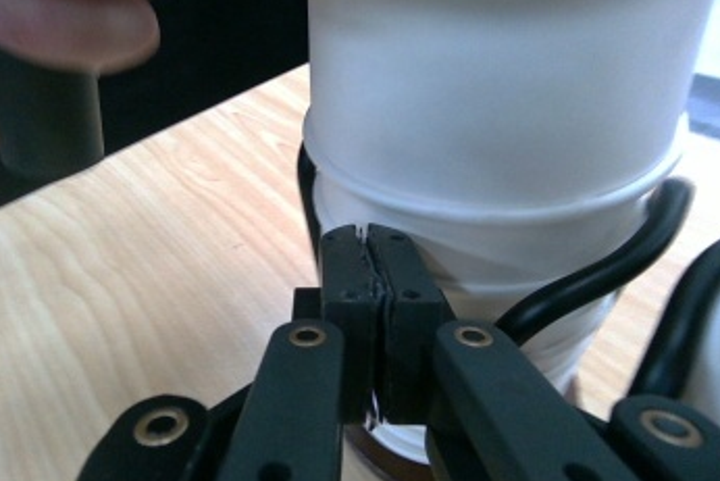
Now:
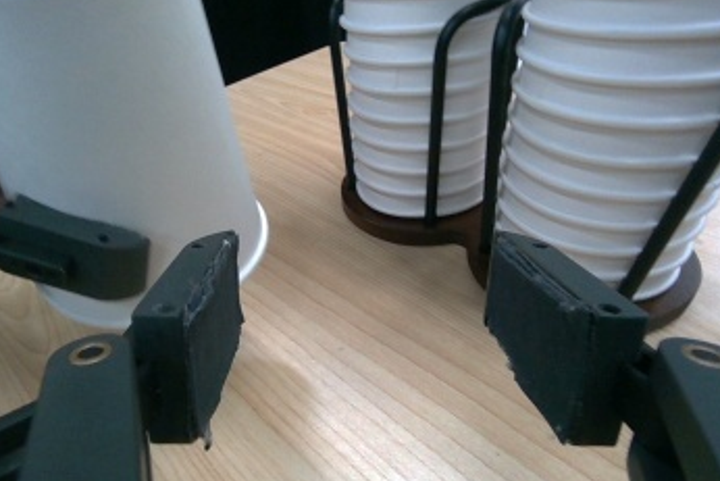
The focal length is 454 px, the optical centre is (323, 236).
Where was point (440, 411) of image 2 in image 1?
out of view
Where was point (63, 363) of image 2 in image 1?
on the gripper
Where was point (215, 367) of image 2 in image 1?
on the gripper
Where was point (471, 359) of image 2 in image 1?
out of view
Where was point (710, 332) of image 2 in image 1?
out of view
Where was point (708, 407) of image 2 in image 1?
on the gripper
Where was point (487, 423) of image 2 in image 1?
out of view
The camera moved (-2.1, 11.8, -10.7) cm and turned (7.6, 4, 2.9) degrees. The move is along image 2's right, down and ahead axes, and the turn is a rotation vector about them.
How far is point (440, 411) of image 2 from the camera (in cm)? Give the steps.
In image 1: out of view, so can't triangulate
Depth ≈ 18.8 cm
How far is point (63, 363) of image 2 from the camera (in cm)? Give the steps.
In image 1: it moves with the camera, so can't triangulate
Depth ≈ 6.2 cm
